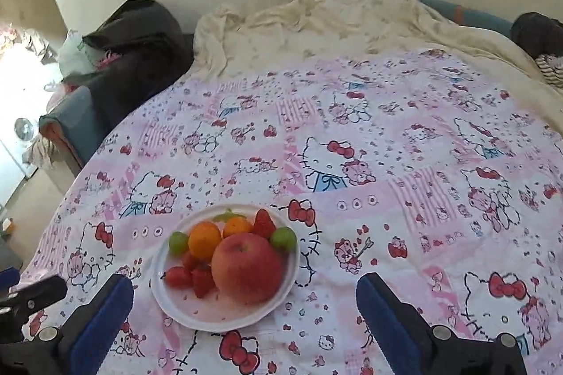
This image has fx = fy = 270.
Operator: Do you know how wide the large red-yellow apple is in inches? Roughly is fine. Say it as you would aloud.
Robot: Three inches.
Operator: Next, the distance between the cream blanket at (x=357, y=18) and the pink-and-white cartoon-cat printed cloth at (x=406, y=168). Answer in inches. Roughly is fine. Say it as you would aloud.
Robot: Forty-four inches.
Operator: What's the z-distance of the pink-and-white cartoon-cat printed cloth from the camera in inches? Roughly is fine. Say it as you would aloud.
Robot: Fifteen inches.
